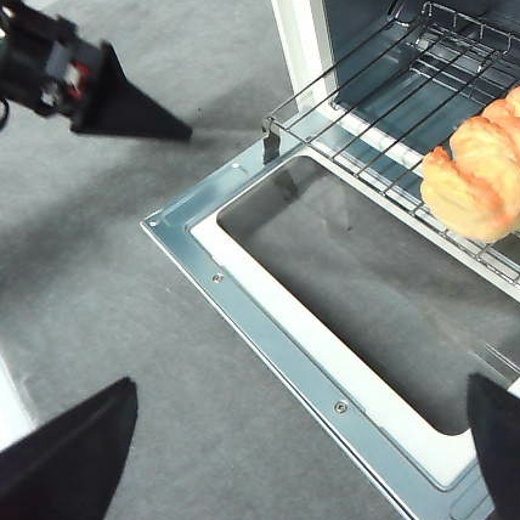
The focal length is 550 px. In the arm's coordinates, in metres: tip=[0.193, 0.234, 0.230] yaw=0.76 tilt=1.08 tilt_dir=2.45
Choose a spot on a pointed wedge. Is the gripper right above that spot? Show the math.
Pointed wedge: at (129, 111)
Where the gripper would land: below the image
Gap right in the image ≈ -0.143 m
Gap up in the image ≈ 0.270 m
Image right, in the arm's axes = (cos(yaw), sin(yaw)) = (cos(0.76), sin(0.76)) = (0.725, 0.689)
Image up, in the arm's axes = (-sin(yaw), cos(yaw)) = (-0.689, 0.725)
Move = gap right × image right + gap up × image up = -0.143 × (0.725, 0.689) + 0.270 × (-0.689, 0.725) = (-0.290, 0.097) m
Target = tip + move = (0.193, 0.234) + (-0.290, 0.097) = (-0.097, 0.331) m
Length of the move = √((-0.290)² + 0.097²) = 0.306 m
Lined up (within 0.02 m)? 0.306 ≥ 0.02, so no
